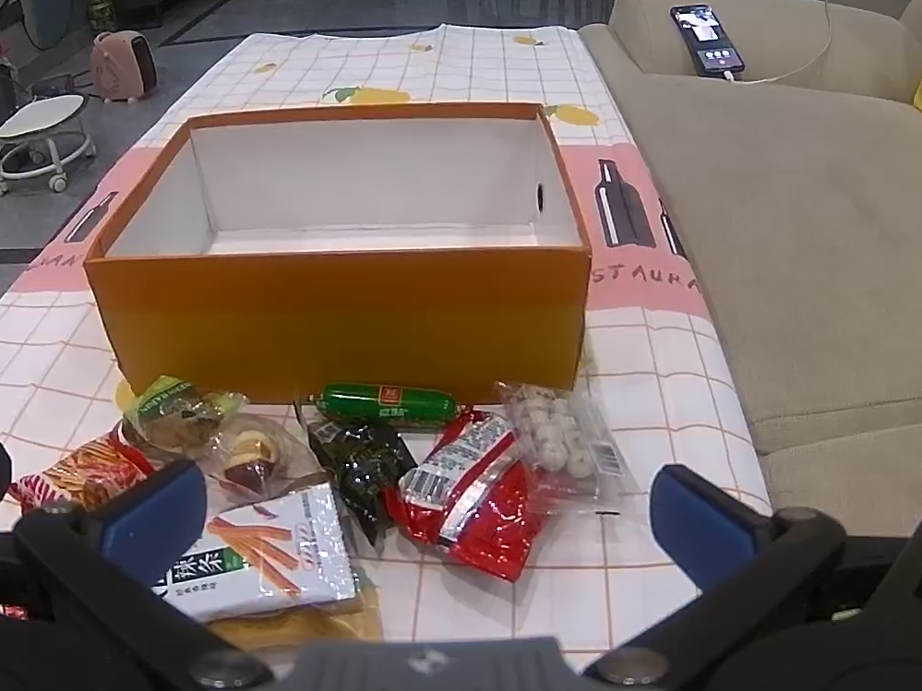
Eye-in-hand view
1. If the photo were rotated 360 degrees, which side would the phone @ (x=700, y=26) end up on, left or right?
a. left
b. right
b
2. If your backpack had only a little room left, which would be easier to squeeze in: the red pack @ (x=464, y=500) or the box @ (x=310, y=268)?
a. the red pack
b. the box
a
3. If this photo were mirrored by mistake, on which side of the phone would the red pack appear, right or left?
a. right
b. left
a
4. If an ultrasonic sensor beside the lens pinged both, which echo would return first: the phone or the red pack?
a. the phone
b. the red pack
b
5. Could a hand that only just wraps around the box @ (x=310, y=268) manage to wrap around the red pack?
a. no
b. yes
b
